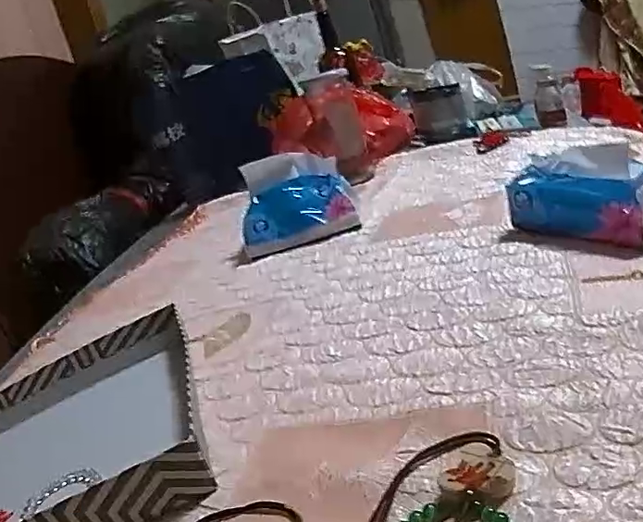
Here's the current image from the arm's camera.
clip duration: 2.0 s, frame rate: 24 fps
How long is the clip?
2.0 s
I want the one farther from the camera, pixel (513, 401) or pixel (234, 260).
pixel (234, 260)
Estimate, in the real 3D scene, the distance from pixel (513, 382) to the pendant at (475, 475). Use inches. Roughly is fine. Digits only.
3
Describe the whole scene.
A cluttered indoor room is seen over a pale pink, textured surface. Two blue tissue packs sit on it, with an open patterned box and a beaded cord pendant closer to the camera. Bags, a jar and other household items crowd the background.
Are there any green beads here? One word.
Yes
In this photo, does the pendant at (475, 475) lie less than 16 in from the point the shot was taken from?
Yes.
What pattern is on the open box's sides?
Dark and light zigzag stripes
